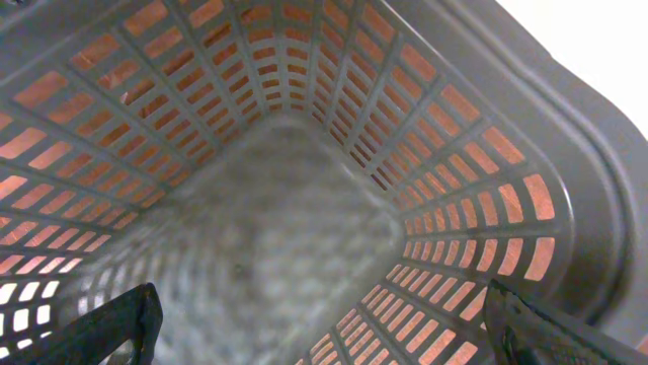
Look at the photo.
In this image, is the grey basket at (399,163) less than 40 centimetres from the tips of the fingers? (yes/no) Yes.
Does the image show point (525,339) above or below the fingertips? Below.
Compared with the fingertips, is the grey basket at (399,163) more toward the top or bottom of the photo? Top.
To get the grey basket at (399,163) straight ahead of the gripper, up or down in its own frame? Down.
